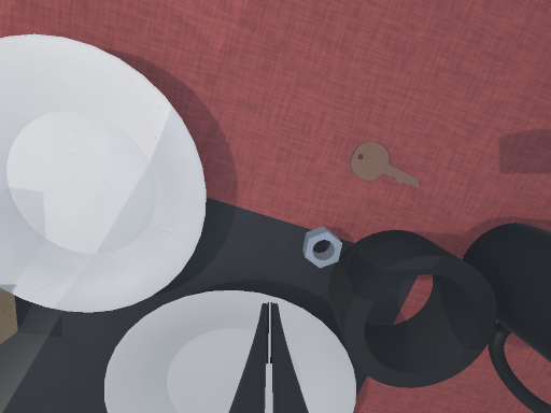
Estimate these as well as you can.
From this vantage point, how far off is the key at pixel (377, 165)? Reply in plain English.
I'd estimate 7.5 inches.
How far back from the lens is the nut at pixel (327, 254)? Reply in plain English.
Roughly 8.0 inches from the viewpoint.
Compute the depth of the plate at pixel (212, 355) in camera coordinates. Reply in plain English.
8.9 inches or so.
From where the camera stands, is the point at (16, 401) or the point at (302, 209) closer? Reply in plain English.
The closer one is the point at (302, 209).
Which of the point at (98, 409) and the point at (463, 300) is at the front, depth-wise? Reply in plain English.
The point at (463, 300), it seems.
Now find how far the nut at pixel (327, 254) is from the plate at pixel (212, 355). Reply in plain English.
I get 5.3 inches.
